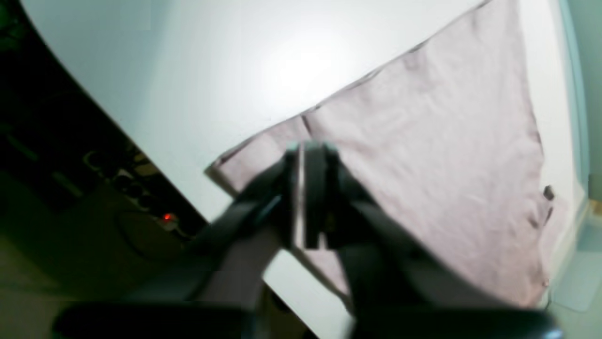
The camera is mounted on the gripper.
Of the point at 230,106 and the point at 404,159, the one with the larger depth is the point at 404,159.
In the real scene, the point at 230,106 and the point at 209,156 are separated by 4.3 cm, point to point.
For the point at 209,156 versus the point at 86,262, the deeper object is the point at 86,262.
